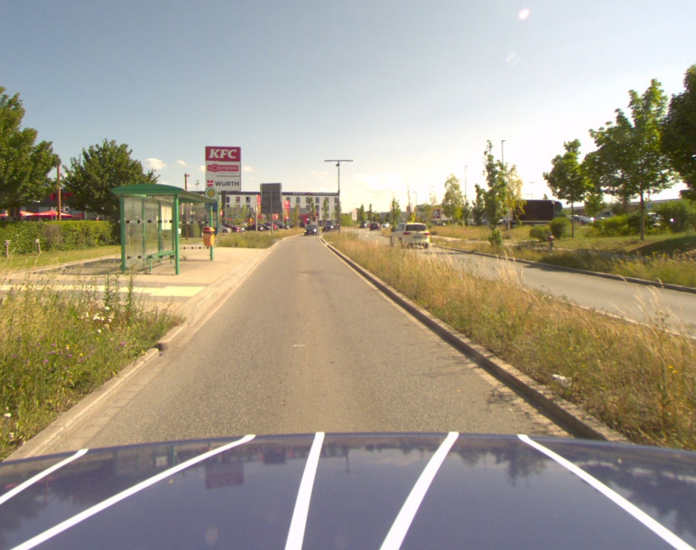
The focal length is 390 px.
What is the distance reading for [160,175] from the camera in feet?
81.8

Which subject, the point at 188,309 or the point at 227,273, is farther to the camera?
the point at 227,273

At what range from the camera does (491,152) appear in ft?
71.2

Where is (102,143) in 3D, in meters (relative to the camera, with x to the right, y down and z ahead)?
(-15.38, -8.13, 22.82)

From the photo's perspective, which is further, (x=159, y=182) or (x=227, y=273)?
(x=159, y=182)

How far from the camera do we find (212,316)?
302 inches

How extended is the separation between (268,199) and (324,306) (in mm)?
38393

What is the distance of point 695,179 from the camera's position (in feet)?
56.3

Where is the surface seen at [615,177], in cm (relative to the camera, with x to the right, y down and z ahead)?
(1386, -516, 2139)

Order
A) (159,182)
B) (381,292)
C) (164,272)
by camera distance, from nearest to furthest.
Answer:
(381,292) → (164,272) → (159,182)

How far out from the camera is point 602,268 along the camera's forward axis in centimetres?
1327

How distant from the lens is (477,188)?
22.2 m

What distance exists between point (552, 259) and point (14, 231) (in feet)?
69.3

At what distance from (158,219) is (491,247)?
52.9ft

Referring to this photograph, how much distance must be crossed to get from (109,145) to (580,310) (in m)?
26.5

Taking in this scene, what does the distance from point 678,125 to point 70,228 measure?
26.7m

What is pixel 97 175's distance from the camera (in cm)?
2214

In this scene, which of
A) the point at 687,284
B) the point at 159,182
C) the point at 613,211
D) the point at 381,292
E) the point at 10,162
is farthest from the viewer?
the point at 613,211

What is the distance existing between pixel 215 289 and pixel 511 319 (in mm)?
7026

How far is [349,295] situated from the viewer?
9586mm

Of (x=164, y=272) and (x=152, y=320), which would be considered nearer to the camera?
(x=152, y=320)

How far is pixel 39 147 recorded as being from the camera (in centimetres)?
1493

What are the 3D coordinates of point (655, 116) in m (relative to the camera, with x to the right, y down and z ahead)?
(15.04, -7.90, 19.99)
